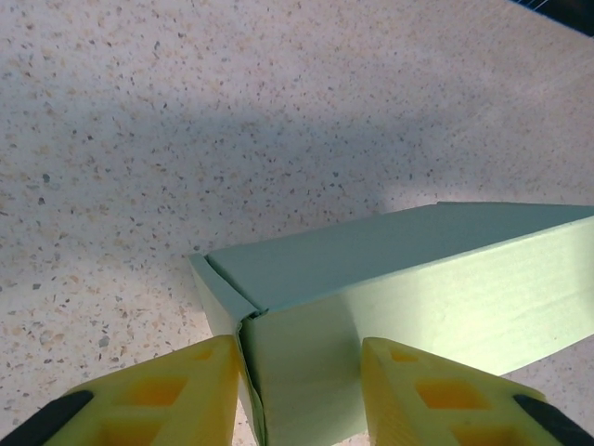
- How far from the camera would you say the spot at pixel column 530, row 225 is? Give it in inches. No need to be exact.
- Approx. 5 in.
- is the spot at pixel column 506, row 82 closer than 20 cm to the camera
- No.
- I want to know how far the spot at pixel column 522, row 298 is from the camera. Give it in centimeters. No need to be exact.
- Approx. 12 cm.
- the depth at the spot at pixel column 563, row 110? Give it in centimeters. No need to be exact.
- Approx. 44 cm.
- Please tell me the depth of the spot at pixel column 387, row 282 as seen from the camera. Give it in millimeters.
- Approx. 95 mm.
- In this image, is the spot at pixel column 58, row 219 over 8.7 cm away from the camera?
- Yes.
